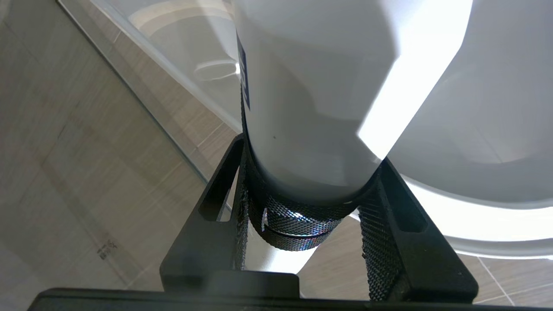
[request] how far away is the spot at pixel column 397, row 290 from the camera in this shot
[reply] 7.4 cm
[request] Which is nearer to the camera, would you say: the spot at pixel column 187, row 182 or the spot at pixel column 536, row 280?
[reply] The spot at pixel column 536, row 280
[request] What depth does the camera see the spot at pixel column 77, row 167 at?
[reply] 81.5 cm
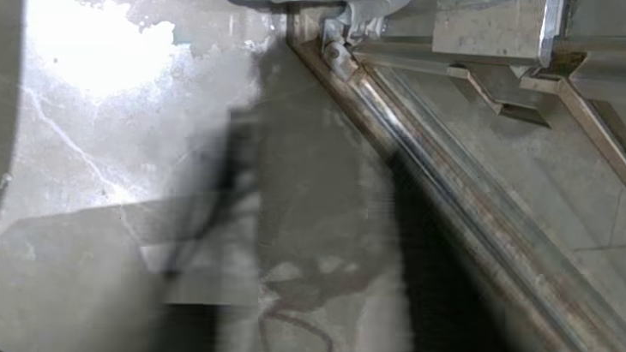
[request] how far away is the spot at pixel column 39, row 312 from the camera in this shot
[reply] 52.2 cm
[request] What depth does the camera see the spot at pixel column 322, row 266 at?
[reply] 57.4 cm
